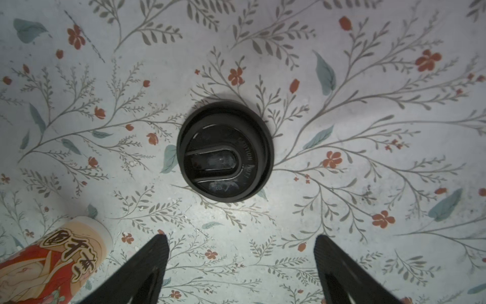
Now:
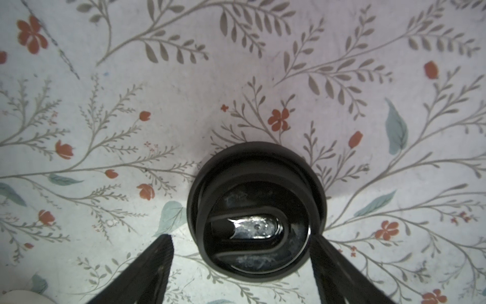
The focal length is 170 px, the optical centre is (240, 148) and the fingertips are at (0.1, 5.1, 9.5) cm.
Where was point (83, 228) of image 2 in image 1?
[115, 168]
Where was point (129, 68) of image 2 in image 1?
[134, 51]
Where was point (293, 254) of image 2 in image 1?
[249, 179]
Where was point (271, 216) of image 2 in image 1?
[230, 151]
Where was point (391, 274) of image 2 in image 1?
[342, 198]
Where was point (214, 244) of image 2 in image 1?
[194, 173]
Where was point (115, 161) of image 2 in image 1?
[131, 118]
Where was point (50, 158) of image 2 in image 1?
[92, 119]
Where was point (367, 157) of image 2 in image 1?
[306, 99]
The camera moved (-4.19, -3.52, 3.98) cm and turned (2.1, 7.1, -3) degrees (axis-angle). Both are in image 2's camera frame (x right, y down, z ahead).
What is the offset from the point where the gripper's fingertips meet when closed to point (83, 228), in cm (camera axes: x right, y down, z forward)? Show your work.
In image 1: (115, 168)
Lens distortion: small
Without the rotation = (115, 168) rotated by (-2.1, -7.1, 3) degrees = (77, 169)
Parallax in y = 169 − 228 = -59 px
Pixels from centre = 169 − 148 = 21 px
Depth = (focal length × move down − pixels from centre × move ahead) ÷ parallax = (170 × (-3.52) − 21 × 3.98) ÷ (-59) = (-598.4 − 83.58) ÷ (-59) = -681.98 ÷ (-59) = 11.6 cm
Right of the camera ≈ -10.8 cm
Down from the camera ≈ 5.1 cm
From the fingertips = (right, down, depth) − fingertips = (-10.8, 5.1, 11.6) − (0.1, 5.1, 9.5) = (-10.9, 0.0, 2.1) cm
Is that point where the fingertips would close? no
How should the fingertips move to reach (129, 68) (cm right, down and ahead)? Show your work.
In image 1: (134, 51)
Lens distortion: small, but non-square pixels can throw off triangulation
Depth by eye ≈ 9.7 cm
Right of the camera ≈ -6.3 cm
Down from the camera ≈ -4.3 cm
From the fingertips = (right, down, depth) − fingertips = (-6.3, -4.3, 9.7) − (0.1, 5.1, 9.5) = (-6.4, -9.4, 0.2) cm
Is that point where the fingertips would close? no
